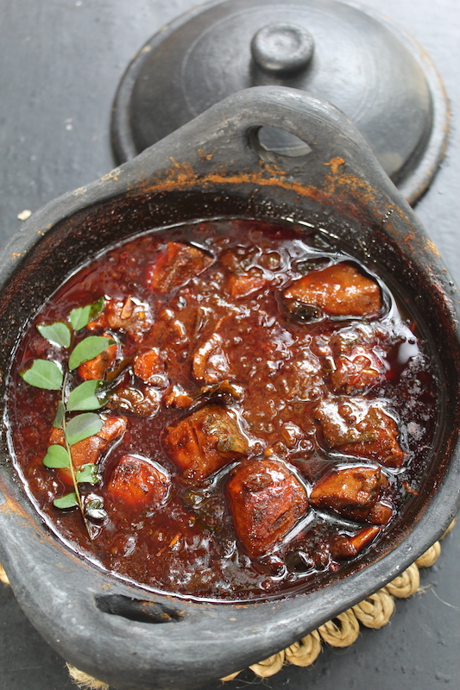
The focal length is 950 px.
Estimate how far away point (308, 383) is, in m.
0.47
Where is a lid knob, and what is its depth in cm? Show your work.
Pixel: (282, 48)
Endpoints: (251, 49), (313, 47)
Apparent span = √((313 - 251)² + (49 - 47)²) = 62 px
Actual span ≈ 3.4 cm
Depth = focal length × actual span / apparent span = 950 × 3.4 / 62 = 52.1 cm
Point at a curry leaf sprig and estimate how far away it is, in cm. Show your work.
Pixel: (72, 403)
Endpoints: (71, 311), (90, 536)
Apparent span = √((90 - 71)² + (536 - 311)²) = 226 px
Actual span ≈ 11.1 cm
Depth = focal length × actual span / apparent span = 950 × 11.1 / 226 = 46.7 cm
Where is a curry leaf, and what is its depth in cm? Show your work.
Pixel: (88, 349)
Endpoints: (69, 362), (110, 338)
Apparent span = √((110 - 69)² + (362 - 338)²) = 48 px
Actual span ≈ 2.4 cm
Depth = focal length × actual span / apparent span = 950 × 2.4 / 48 = 47.5 cm
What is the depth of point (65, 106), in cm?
63.6
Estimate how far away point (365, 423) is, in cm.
46.3
